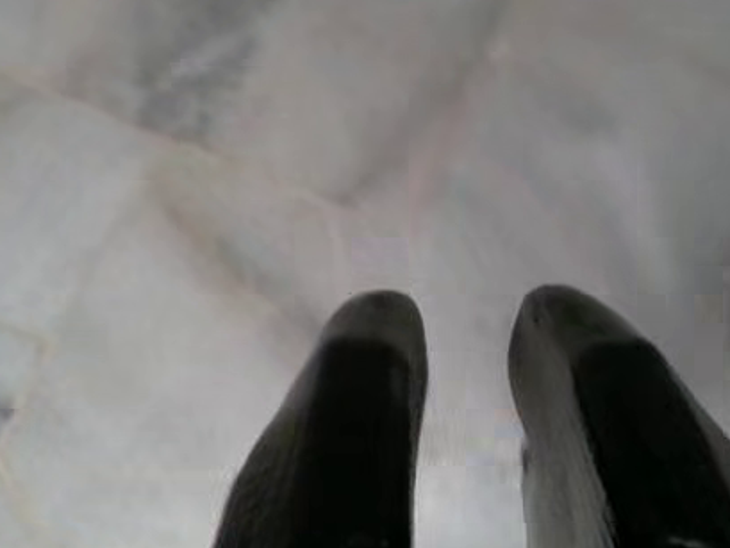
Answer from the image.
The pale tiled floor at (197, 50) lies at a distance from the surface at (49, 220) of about 226 mm.
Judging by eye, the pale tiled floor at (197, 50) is 730 mm from the camera.
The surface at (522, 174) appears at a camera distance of 650 mm.
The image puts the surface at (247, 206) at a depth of 701 mm.
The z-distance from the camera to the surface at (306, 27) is 706 mm.
